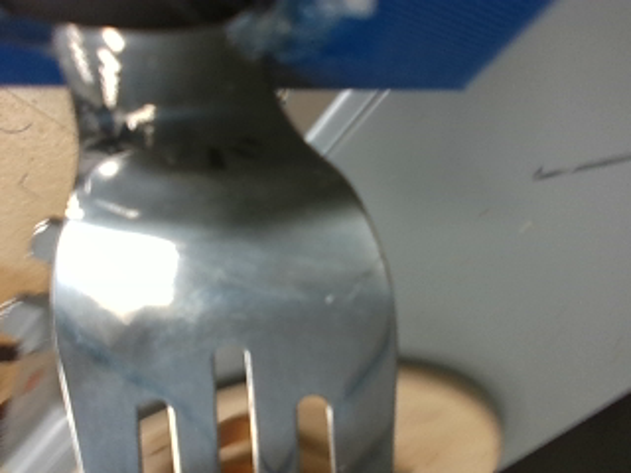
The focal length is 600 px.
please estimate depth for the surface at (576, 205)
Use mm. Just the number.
202
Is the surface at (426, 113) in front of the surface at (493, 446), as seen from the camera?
Yes.
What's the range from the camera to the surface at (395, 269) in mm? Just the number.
219
